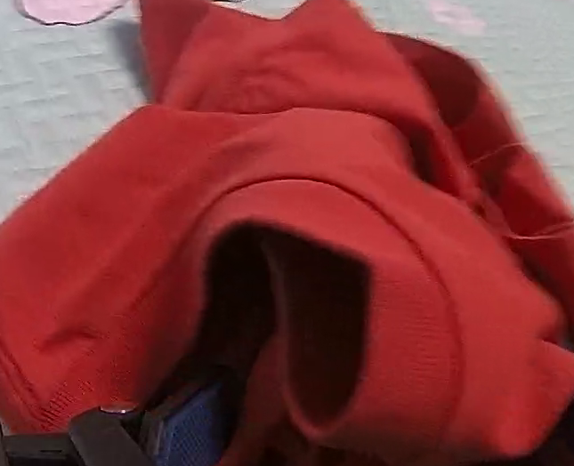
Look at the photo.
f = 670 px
The camera sees the surface at x=480, y=159 at a depth of 25 centimeters.
Out of the surface at x=169, y=57 and the surface at x=149, y=284, the one further from the camera is the surface at x=169, y=57.
Looking through the camera, the surface at x=515, y=382 is about 12 centimeters away.
distance from the surface at x=149, y=284 to the surface at x=480, y=159 is roughly 16 centimeters
The distance from the camera to the surface at x=401, y=451 is 12 centimeters.
Looking through the camera, the surface at x=483, y=128 is about 26 centimeters away.
The distance from the camera to the surface at x=427, y=424 is 12 centimeters.
